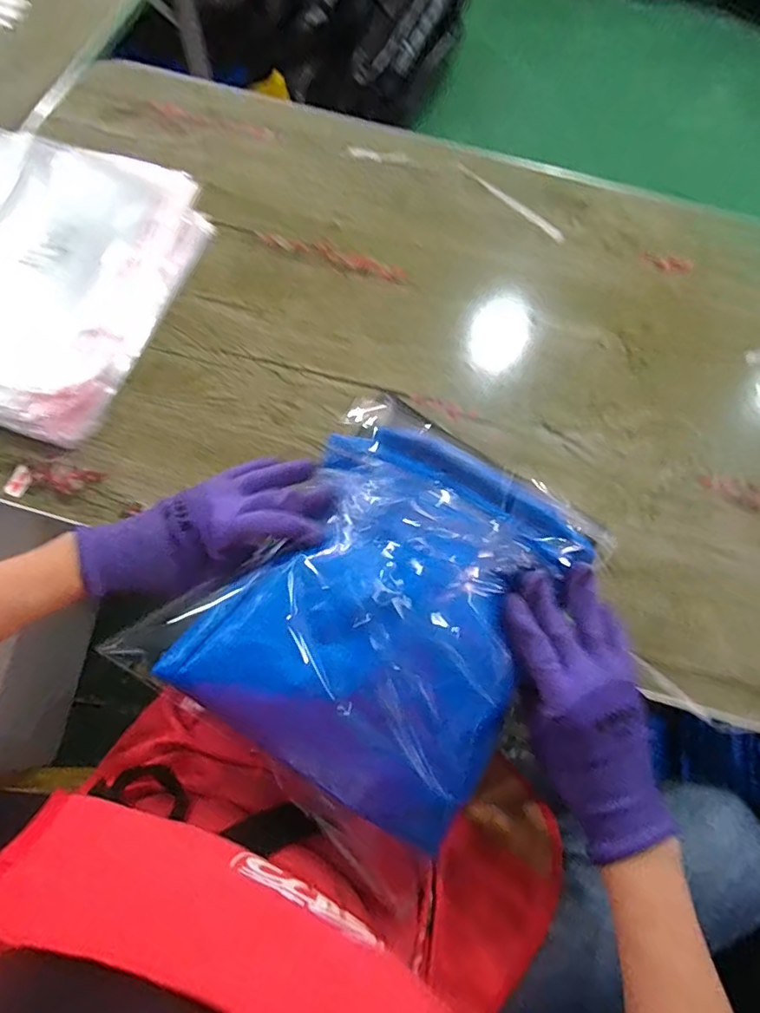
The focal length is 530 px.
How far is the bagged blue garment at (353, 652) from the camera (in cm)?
40.0
